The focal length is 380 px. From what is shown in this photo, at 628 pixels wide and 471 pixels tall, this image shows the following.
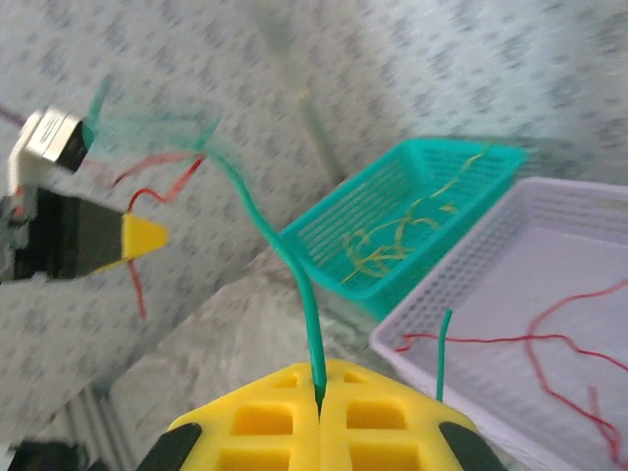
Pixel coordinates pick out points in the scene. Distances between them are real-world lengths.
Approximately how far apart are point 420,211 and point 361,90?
0.278 metres

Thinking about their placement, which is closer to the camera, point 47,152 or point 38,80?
point 47,152

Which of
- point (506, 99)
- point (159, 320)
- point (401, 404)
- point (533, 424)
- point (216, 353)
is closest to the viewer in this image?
point (401, 404)

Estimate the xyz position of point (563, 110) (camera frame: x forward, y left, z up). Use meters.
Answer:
(0.535, -0.350, 0.177)

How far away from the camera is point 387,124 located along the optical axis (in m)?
0.791

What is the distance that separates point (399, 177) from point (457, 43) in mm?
249

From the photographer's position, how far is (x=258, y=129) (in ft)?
2.842

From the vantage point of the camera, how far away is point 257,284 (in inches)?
30.10

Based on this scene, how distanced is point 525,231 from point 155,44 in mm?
715

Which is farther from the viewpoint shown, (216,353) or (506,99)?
(216,353)

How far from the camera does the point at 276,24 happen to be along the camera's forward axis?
0.823 m

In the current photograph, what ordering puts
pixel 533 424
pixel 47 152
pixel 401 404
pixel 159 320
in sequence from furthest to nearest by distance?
pixel 159 320 > pixel 533 424 > pixel 47 152 > pixel 401 404

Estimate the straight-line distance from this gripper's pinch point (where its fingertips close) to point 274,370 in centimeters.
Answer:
50.6

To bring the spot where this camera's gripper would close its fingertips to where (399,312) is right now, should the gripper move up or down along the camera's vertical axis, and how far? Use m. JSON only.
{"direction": "down", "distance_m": 0.054}

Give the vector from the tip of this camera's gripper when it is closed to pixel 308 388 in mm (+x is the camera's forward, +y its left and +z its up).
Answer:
(-17, 2, 5)

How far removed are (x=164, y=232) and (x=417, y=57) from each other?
1.750 feet

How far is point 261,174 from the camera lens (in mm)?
893

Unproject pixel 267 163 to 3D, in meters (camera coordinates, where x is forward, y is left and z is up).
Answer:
(0.898, 0.112, 0.170)

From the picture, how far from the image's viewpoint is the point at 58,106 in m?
0.632

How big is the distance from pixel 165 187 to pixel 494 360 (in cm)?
64.7

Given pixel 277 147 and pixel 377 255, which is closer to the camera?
pixel 377 255

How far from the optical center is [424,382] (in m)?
0.367

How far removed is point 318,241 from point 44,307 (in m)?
0.498

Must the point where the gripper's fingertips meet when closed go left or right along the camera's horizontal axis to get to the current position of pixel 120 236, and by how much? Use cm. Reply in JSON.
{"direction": "left", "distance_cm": 14.8}

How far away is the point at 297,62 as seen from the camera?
2.818 ft

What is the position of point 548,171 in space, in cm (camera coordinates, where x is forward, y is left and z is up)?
(60.9, -37.3, 10.4)

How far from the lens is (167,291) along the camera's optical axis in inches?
31.69
